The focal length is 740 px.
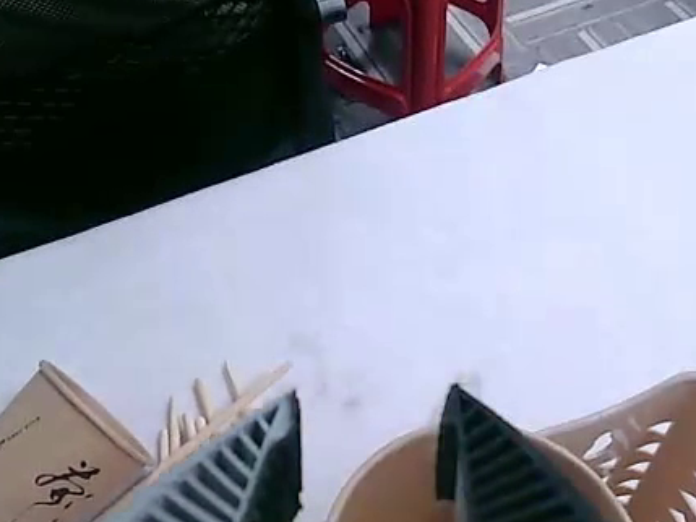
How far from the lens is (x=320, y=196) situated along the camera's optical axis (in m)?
0.417

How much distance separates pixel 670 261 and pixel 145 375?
0.284 metres

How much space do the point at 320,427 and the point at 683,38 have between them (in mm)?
332

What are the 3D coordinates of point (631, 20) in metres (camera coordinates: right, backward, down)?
(0.584, -1.555, -0.496)

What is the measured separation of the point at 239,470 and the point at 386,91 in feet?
4.014

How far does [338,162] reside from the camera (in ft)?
1.402

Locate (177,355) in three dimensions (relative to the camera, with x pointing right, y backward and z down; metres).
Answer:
(-0.087, -0.376, 0.049)

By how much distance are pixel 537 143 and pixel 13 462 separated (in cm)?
32.1

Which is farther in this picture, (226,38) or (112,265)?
(226,38)

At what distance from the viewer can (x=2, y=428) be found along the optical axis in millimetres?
308

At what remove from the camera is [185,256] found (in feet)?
1.313

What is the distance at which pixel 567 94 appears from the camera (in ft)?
1.478

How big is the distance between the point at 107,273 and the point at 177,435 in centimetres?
9.9

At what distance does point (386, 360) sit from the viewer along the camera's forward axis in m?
0.377

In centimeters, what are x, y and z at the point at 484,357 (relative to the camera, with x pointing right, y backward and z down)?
(7.0, -38.0, 4.9)

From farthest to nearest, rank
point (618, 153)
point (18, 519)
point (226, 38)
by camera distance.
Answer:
point (226, 38) > point (618, 153) > point (18, 519)

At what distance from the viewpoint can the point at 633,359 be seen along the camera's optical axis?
0.381 meters

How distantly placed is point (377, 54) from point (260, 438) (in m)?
1.348

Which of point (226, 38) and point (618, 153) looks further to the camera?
point (226, 38)

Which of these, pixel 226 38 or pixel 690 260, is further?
pixel 226 38

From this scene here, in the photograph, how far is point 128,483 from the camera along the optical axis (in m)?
0.338

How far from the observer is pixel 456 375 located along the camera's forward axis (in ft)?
1.231

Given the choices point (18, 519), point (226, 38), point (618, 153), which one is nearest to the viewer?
point (18, 519)
